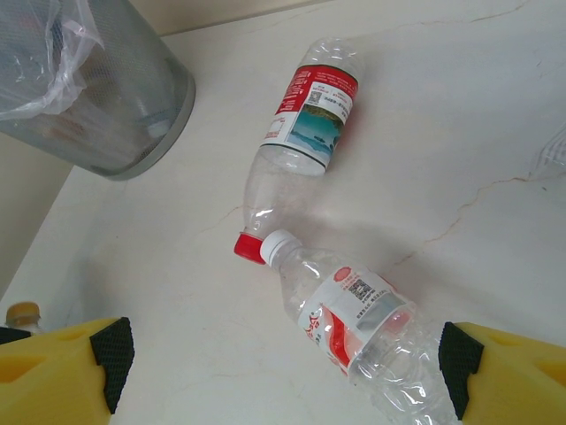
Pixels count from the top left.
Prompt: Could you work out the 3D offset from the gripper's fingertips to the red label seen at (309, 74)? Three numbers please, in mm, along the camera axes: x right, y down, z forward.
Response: (26, -163, 231)

